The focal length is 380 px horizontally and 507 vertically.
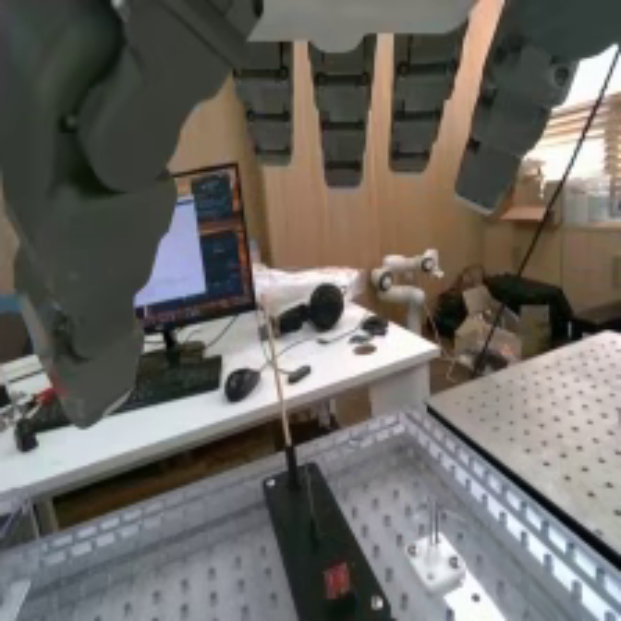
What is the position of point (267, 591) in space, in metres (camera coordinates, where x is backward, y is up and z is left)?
(-0.328, -0.185, 0.041)

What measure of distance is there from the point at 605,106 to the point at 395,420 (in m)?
2.83

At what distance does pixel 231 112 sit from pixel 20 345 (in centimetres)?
165.5

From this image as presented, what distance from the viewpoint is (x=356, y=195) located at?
9.098 feet

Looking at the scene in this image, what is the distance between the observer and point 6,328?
6.536 feet

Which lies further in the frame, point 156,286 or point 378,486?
point 156,286

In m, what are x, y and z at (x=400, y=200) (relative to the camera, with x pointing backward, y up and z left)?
(-2.973, 0.638, -0.673)

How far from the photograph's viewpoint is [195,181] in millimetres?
1050

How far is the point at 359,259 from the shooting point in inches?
111.17

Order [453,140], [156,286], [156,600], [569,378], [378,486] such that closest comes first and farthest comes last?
[156,600], [378,486], [569,378], [156,286], [453,140]

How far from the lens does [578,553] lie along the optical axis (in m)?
0.32

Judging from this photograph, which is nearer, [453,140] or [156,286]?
[156,286]

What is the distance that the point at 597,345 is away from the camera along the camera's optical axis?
0.64 meters

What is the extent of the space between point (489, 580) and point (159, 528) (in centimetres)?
33.2

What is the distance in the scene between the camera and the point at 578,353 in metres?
0.62

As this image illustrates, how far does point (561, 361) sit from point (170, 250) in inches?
36.42

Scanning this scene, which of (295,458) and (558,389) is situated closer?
(295,458)

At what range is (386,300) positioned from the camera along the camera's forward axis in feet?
9.03

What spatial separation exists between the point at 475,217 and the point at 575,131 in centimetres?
82.8

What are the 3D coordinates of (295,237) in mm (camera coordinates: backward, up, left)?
(-2620, 374, 133)

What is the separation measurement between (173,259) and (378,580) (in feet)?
2.95

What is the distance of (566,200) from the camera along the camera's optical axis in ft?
8.60

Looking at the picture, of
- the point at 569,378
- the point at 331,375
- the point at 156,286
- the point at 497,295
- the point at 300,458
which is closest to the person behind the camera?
the point at 300,458
